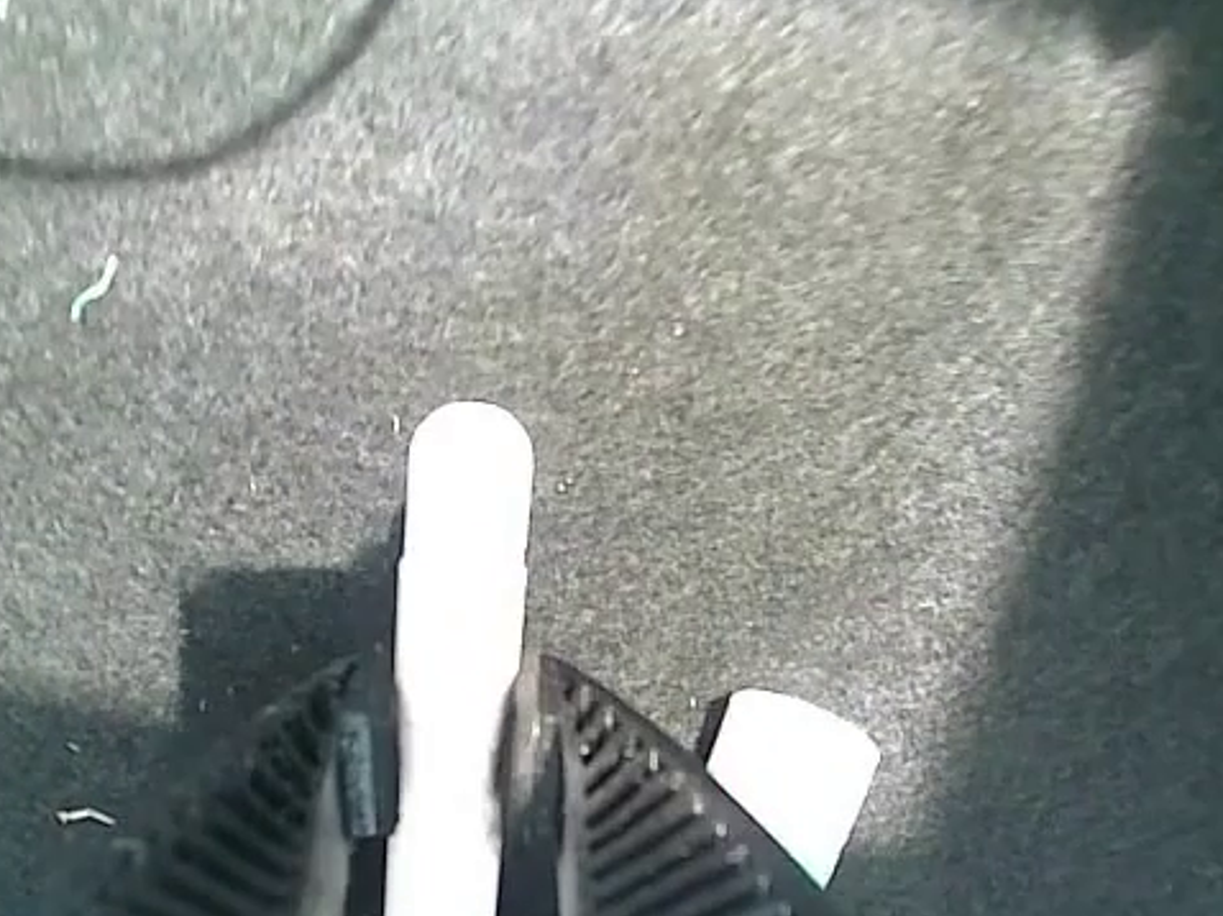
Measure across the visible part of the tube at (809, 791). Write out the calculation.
Real size ≈ 2.4 cm
Edge pixels: (713, 747), (861, 815)
Size in the image = √((861 − 713)² + (815 − 747)²) = 163 px
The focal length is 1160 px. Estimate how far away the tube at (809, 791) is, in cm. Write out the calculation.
Depth = focal length × real size ÷ size in the image = 1160 × 2.4 ÷ 163 = 17.1 cm
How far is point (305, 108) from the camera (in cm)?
14.9
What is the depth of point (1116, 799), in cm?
17.0
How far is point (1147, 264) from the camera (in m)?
0.16
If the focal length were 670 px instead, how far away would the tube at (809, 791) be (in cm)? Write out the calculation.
Depth = focal length × real size ÷ size in the image = 670 × 2.4 ÷ 163 = 9.9 cm
